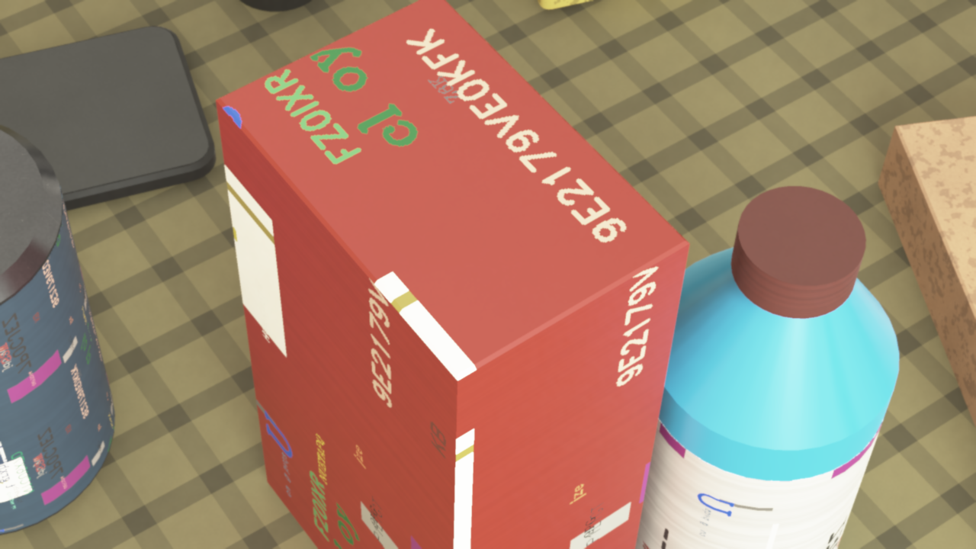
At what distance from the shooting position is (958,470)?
566 millimetres

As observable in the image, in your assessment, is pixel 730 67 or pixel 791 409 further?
pixel 730 67

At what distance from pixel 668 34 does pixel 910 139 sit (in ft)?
0.360

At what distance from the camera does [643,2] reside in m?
0.686

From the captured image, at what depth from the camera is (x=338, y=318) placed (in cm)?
42.3

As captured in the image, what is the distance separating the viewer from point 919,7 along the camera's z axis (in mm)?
689

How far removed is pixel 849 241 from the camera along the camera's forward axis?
1.418ft

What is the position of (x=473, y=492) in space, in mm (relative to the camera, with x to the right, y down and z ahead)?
(-3, 49, 418)

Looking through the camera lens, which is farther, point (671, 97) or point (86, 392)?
point (671, 97)

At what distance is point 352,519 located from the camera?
0.495 metres

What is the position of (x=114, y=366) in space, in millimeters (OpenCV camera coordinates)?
(-118, 29, 581)

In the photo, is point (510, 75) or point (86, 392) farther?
point (86, 392)

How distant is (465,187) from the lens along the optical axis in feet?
1.336

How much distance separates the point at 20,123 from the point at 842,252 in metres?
0.318

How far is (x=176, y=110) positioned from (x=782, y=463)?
0.276m

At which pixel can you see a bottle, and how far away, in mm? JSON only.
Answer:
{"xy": [771, 385], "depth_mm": 444}

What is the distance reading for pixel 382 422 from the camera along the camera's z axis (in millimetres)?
433

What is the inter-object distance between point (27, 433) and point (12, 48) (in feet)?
0.672
